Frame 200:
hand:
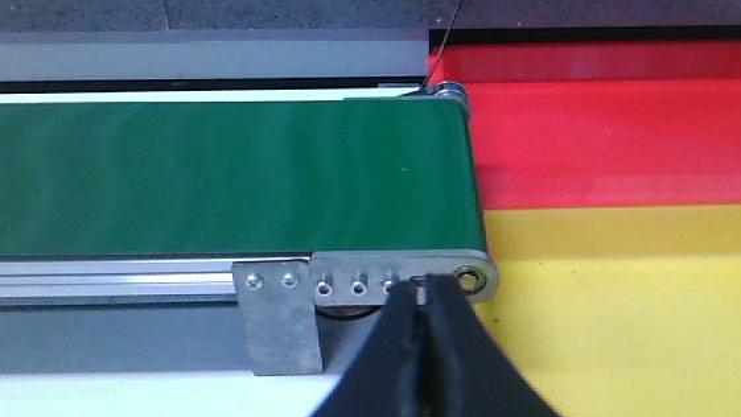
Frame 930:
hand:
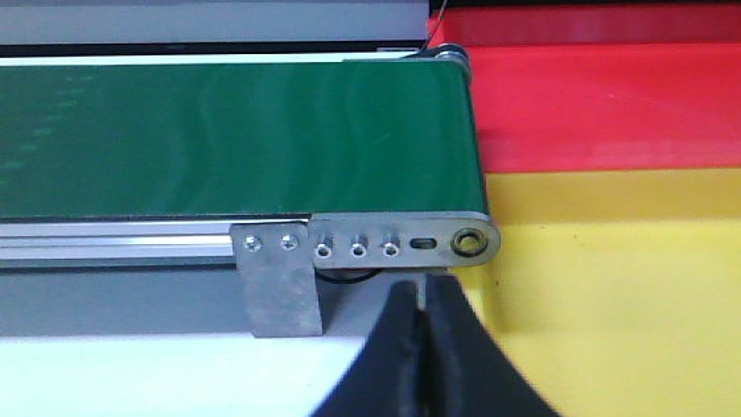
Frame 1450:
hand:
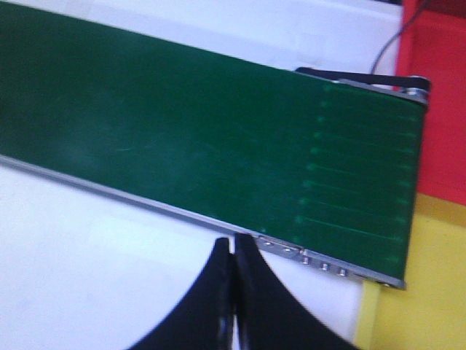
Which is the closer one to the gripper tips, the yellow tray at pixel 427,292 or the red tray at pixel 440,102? The yellow tray.
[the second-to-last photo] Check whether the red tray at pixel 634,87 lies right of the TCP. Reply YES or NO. YES.
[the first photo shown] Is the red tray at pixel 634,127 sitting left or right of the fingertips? Right.
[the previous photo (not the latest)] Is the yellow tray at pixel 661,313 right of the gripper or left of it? Right.
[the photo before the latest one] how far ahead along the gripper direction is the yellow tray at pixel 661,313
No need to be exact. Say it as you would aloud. One hundred seventy-three millimetres.
